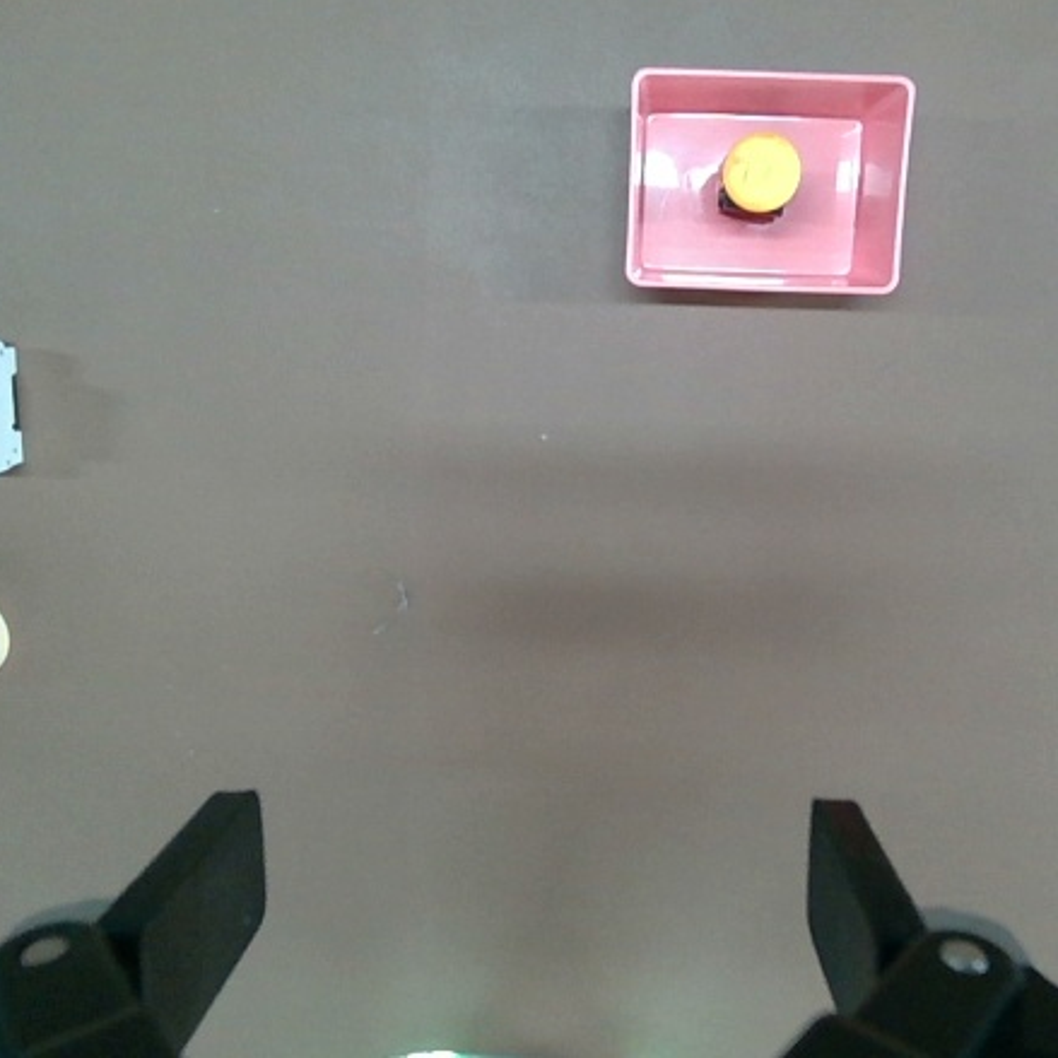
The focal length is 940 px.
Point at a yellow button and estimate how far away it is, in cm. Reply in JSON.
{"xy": [762, 167], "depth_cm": 46.7}
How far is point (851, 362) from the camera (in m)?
0.567
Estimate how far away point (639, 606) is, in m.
0.599
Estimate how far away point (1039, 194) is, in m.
0.547
